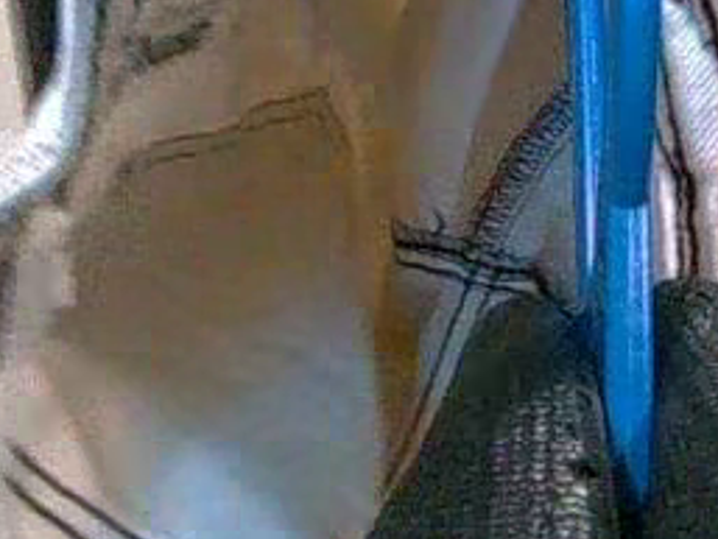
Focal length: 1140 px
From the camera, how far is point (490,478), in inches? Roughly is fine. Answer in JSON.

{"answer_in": 3}

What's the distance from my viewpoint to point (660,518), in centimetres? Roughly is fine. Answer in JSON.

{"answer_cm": 7}

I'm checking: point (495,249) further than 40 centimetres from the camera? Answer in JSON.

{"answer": false}

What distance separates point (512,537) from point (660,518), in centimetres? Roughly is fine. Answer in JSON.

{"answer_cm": 1}

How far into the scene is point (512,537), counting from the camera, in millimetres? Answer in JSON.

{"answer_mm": 63}

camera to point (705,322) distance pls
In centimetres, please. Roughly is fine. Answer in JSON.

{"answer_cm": 8}

